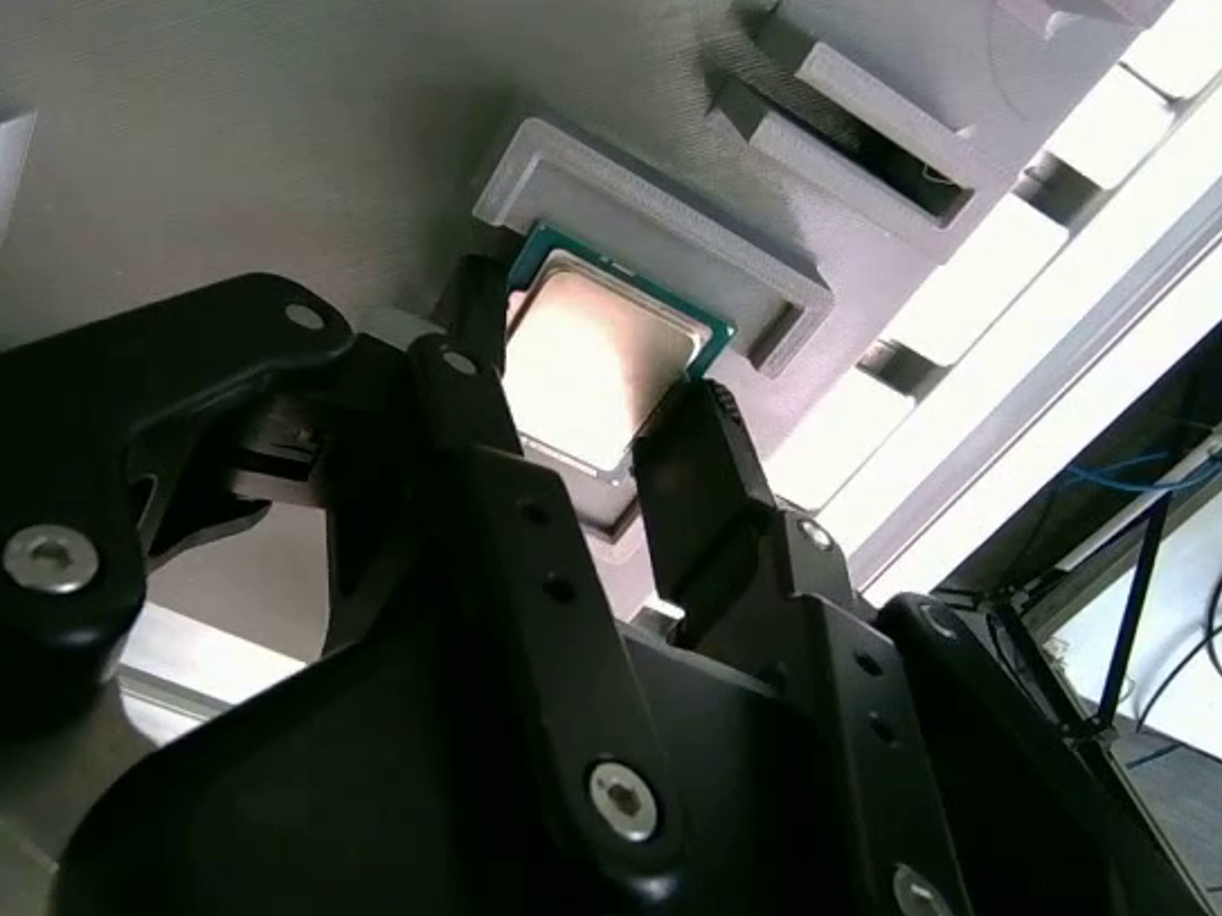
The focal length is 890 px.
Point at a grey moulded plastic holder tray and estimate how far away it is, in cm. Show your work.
Position in the image: (556, 178)
Edge pixels: (498, 157), (814, 329)
Apparent span = sqrt((814 - 498)**2 + (329 - 157)**2) = 360 px
Physical span ~ 5.8 cm
Distance from the camera = focal length * physical span / apparent span = 890 * 5.8 / 360 = 14.3 cm
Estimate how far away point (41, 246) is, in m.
0.152
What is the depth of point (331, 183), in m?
0.146
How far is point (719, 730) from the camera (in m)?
0.082
